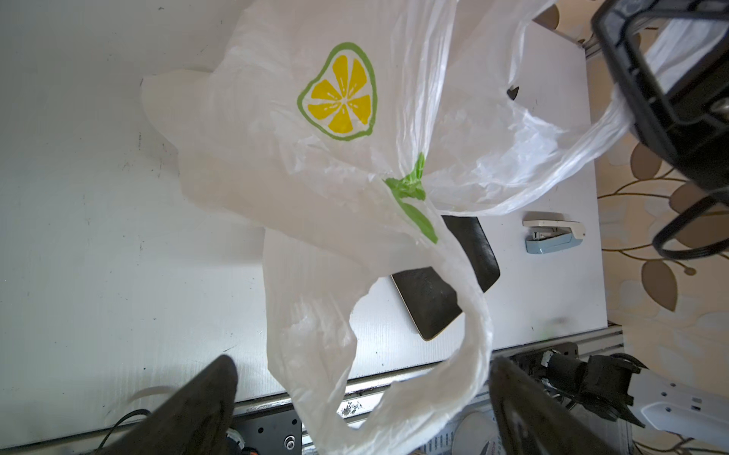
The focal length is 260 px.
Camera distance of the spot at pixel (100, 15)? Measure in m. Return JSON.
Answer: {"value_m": 0.289}
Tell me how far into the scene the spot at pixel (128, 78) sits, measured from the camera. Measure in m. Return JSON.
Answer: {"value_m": 0.295}
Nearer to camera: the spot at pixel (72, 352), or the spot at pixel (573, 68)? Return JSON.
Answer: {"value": "spot at pixel (72, 352)"}
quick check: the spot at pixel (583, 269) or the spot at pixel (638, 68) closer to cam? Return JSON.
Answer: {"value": "spot at pixel (638, 68)"}
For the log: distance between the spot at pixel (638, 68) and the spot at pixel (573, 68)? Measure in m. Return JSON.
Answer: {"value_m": 0.772}
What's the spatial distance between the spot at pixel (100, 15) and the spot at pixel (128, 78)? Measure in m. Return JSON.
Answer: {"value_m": 0.070}
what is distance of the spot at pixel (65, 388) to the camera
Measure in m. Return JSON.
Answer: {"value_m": 0.252}
